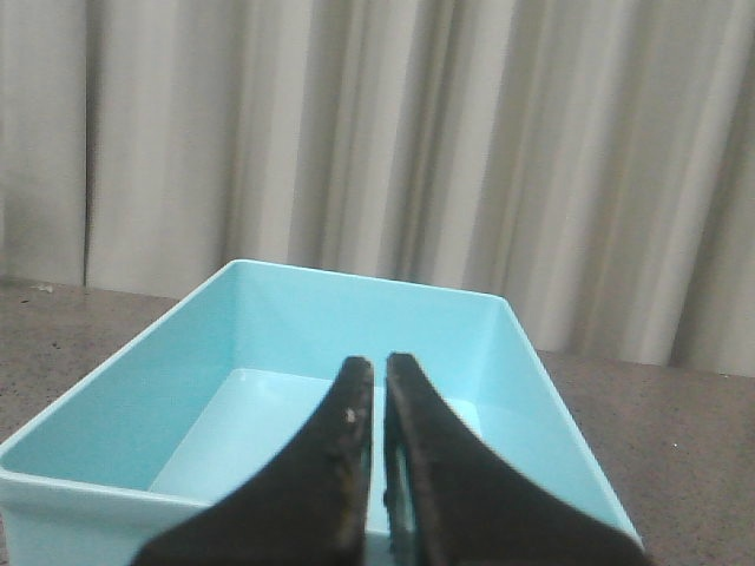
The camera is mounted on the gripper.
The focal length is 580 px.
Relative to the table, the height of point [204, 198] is 12.0 cm.
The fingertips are 18.5 cm off the table.
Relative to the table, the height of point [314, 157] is 18.3 cm.
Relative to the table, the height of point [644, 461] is 0.0 cm.
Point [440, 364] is 4.0 cm above the table.
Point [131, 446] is 5.1 cm above the table.
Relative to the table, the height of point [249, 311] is 6.1 cm.
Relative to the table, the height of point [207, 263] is 4.6 cm.
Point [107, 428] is 7.5 cm above the table.
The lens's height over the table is 24.5 cm.
